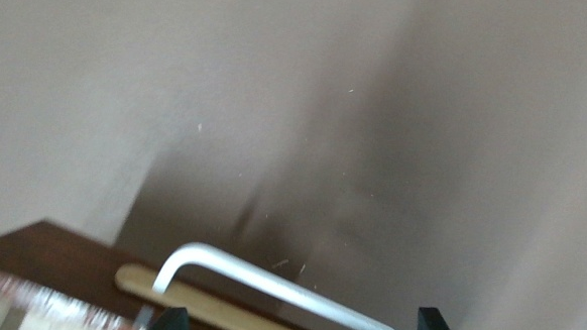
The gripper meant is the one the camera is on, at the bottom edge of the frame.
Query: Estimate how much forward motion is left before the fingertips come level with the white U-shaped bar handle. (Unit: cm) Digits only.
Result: 5.7
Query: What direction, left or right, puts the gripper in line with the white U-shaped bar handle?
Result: left
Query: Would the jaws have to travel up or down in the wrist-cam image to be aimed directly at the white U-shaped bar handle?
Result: up
